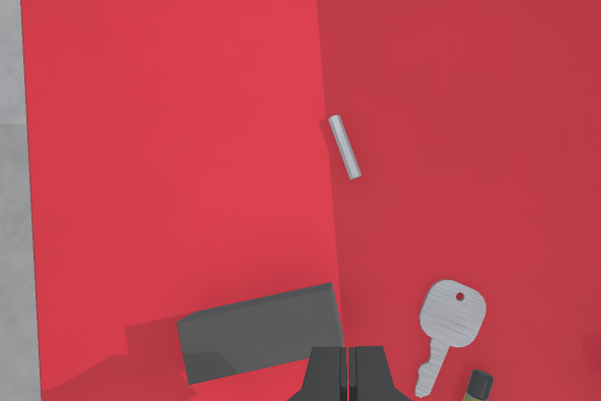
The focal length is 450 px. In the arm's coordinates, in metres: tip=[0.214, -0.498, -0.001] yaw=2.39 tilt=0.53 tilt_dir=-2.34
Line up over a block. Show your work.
Block: pixel (259, 332)
Going straight down, the gripper lands at: (346, 328)
Offset right in the picture ≈ -0.035 m
Offset up in the picture ≈ 0.004 m
Picture right, in the arm's axes = (cos(yaw), sin(yaw)) = (cos(2.39), sin(2.39)) = (-0.731, 0.683)
Picture up, in the arm's axes = (-sin(yaw), cos(yaw)) = (-0.683, -0.731)
Move = offset right × picture right + offset up × picture up = -0.035 × (-0.731, 0.683) + 0.004 × (-0.683, -0.731) = (0.023, -0.027) m
New position = tip + move = (0.214, -0.498) + (0.023, -0.027) = (0.237, -0.525) m
Length of the move = √(0.023² + (-0.027)²) = 0.035 m
Lined up before moving (within 0.02 m)? 0.035 ≥ 0.02, so no
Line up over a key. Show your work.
Key: pixel (447, 326)
Going straight down, the gripper lands at: (346, 328)
Offset right in the picture ≈ 0.046 m
Offset up in the picture ≈ 0.001 m
Picture right, in the arm's axes = (cos(yaw), sin(yaw)) = (cos(2.39), sin(2.39)) = (-0.731, 0.683)
Picture up, in the arm's axes = (-sin(yaw), cos(yaw)) = (-0.683, -0.731)
Move = offset right × picture right + offset up × picture up = 0.046 × (-0.731, 0.683) + 0.001 × (-0.683, -0.731) = (-0.034, 0.031) m
New position = tip + move = (0.214, -0.498) + (-0.034, 0.031) = (0.180, -0.467) m
Length of the move = √((-0.034)² + 0.031²) = 0.046 m
Lined up before moving (within 0.02 m)? 0.046 ≥ 0.02, so no
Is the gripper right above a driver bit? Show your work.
Driver bit: pixel (344, 146)
Going straight down, the gripper lands at: (346, 328)
Offset right in the picture ≈ 0.000 m
Offset up in the picture ≈ 0.083 m
Picture right, in the arm's axes = (cos(yaw), sin(yaw)) = (cos(2.39), sin(2.39)) = (-0.731, 0.683)
Picture up, in the arm's axes = (-sin(yaw), cos(yaw)) = (-0.683, -0.731)
Move = offset right × picture right + offset up × picture up = 0.000 × (-0.731, 0.683) + 0.083 × (-0.683, -0.731) = (-0.057, -0.061) m
New position = tip + move = (0.214, -0.498) + (-0.057, -0.061) = (0.157, -0.559) m
Length of the move = √((-0.057)² + (-0.061)²) = 0.083 m
Lined up (within 0.02 m)? 0.083 ≥ 0.02, so no
